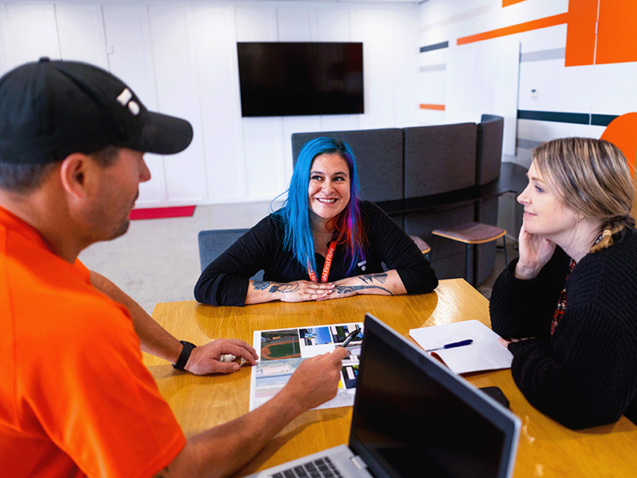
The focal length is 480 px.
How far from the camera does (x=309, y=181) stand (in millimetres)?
1971

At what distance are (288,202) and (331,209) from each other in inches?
7.4

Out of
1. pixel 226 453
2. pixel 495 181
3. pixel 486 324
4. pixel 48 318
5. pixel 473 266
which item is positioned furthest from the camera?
pixel 495 181

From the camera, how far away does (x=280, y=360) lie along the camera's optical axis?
1.35 metres

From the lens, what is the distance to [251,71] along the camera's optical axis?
696 cm

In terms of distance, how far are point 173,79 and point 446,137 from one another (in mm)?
4613

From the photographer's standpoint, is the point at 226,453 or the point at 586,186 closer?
the point at 226,453

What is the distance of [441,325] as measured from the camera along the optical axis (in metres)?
1.51

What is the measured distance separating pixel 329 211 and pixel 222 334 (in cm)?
68

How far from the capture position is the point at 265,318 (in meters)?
1.64

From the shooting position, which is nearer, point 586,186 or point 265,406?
point 265,406

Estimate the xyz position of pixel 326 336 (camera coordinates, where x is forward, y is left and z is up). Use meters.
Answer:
(1.46, -0.03, -0.30)

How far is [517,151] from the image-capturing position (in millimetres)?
4971

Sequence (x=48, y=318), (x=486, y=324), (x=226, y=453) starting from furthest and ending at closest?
(x=486, y=324), (x=226, y=453), (x=48, y=318)

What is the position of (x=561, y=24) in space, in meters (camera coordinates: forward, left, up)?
(4.06, -2.10, 1.85)

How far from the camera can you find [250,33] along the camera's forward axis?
6.99 meters

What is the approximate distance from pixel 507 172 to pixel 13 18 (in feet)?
21.7

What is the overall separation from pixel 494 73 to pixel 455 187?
2044mm

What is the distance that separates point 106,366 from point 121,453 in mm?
144

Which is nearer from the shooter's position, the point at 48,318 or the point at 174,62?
the point at 48,318

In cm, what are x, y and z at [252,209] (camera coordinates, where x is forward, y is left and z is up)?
(702, 96, 44)

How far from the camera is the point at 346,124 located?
7592mm

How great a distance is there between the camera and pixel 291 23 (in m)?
7.08
